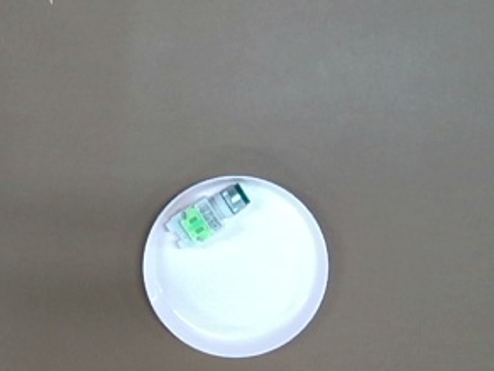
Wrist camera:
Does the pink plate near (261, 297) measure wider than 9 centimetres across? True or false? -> true
